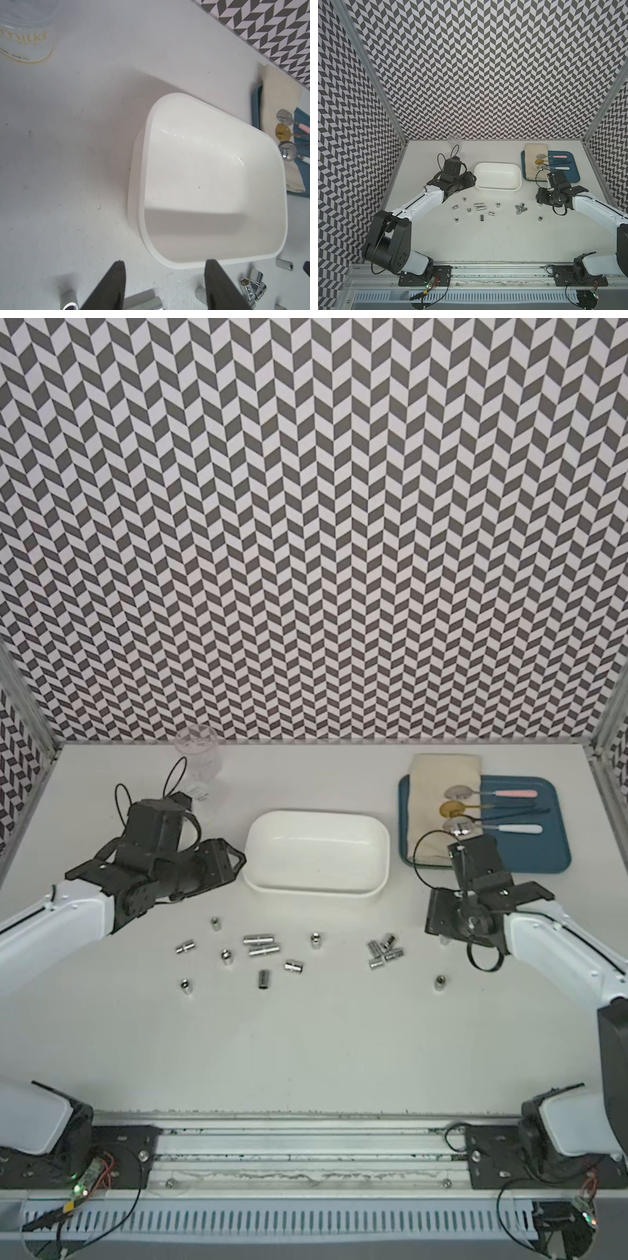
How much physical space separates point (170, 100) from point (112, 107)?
7.7 centimetres

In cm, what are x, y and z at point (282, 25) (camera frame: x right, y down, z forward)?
(29.4, -27.9, 41.6)

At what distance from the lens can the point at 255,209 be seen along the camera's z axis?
296mm

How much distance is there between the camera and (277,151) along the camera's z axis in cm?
27.6

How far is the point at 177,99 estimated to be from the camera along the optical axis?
0.196 metres

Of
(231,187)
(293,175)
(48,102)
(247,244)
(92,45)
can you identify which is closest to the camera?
(48,102)

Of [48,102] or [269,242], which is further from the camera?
[269,242]

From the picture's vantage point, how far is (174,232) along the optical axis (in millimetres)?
236

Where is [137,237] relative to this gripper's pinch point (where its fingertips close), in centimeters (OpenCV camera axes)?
(-2.0, 4.0, 11.3)

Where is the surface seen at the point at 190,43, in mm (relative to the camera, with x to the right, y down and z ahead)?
(64, -188, 324)

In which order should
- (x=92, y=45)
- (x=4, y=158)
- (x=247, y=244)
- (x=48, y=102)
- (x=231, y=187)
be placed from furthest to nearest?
(x=231, y=187) → (x=247, y=244) → (x=92, y=45) → (x=48, y=102) → (x=4, y=158)

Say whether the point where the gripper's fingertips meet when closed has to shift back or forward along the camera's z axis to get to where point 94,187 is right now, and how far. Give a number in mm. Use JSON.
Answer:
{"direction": "forward", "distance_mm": 99}

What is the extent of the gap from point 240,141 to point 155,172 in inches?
6.24

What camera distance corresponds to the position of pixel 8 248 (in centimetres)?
14.7

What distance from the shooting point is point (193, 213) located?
0.259 meters

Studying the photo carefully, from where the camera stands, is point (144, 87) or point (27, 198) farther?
point (144, 87)

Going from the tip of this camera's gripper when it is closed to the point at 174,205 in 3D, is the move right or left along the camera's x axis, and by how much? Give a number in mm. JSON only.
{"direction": "right", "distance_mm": 29}

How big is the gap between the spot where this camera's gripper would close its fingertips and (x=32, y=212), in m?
0.133

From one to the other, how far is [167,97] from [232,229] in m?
0.237

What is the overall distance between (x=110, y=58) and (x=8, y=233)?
215mm

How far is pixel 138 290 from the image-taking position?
197 millimetres

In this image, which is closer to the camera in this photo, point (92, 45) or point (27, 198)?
point (27, 198)

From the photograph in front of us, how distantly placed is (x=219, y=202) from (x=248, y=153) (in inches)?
3.91

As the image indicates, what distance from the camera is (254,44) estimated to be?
46.0 centimetres

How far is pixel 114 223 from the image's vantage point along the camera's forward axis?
19.6cm

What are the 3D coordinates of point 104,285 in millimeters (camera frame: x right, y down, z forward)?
(-21, 50, 68)

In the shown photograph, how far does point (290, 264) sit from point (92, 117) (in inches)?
16.90
